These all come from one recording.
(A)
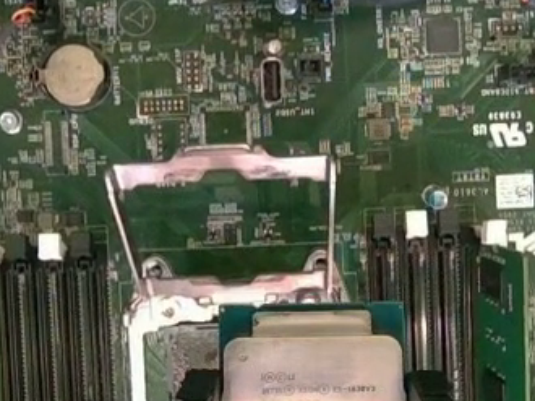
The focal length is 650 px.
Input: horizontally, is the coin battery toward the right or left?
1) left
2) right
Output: 1
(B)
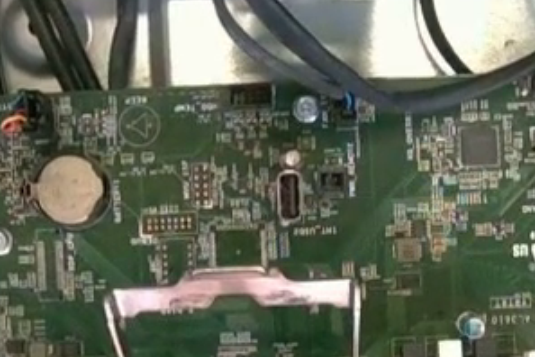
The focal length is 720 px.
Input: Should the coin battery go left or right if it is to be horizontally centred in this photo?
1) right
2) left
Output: 1
